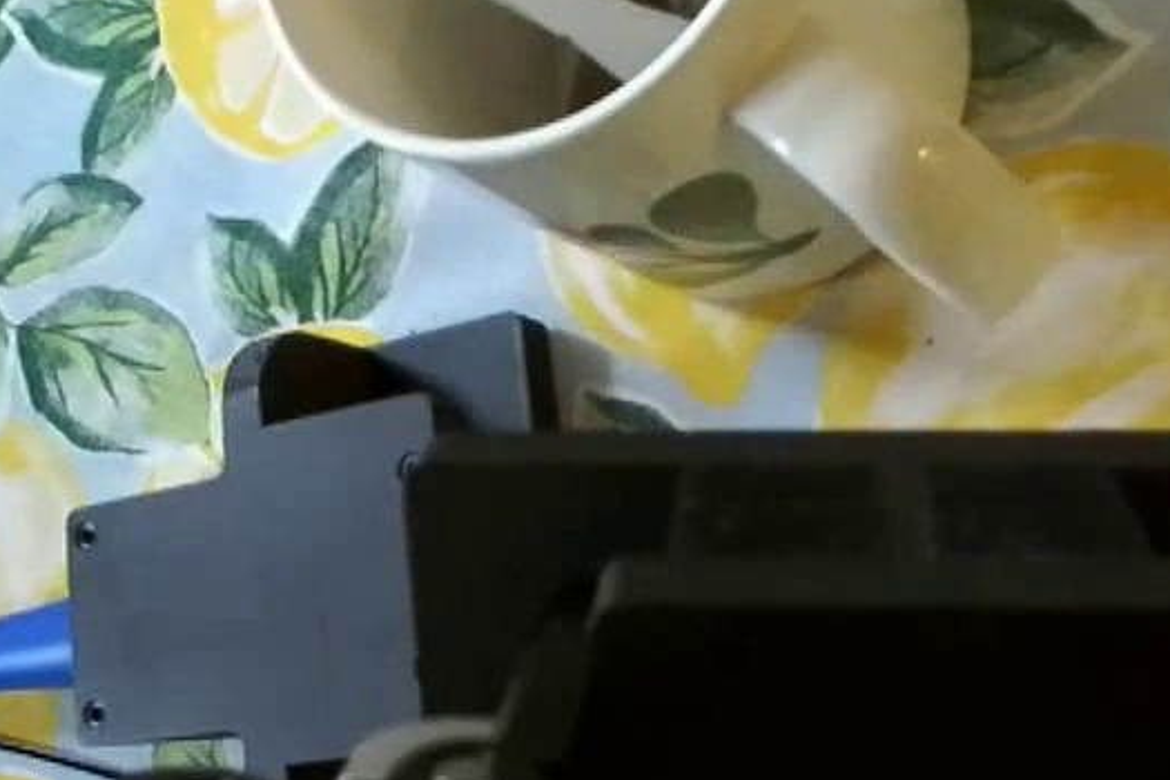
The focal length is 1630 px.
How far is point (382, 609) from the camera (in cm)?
28.1
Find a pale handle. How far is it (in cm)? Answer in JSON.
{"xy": [892, 161], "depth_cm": 21.2}
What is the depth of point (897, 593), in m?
0.135
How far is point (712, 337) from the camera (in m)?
0.310
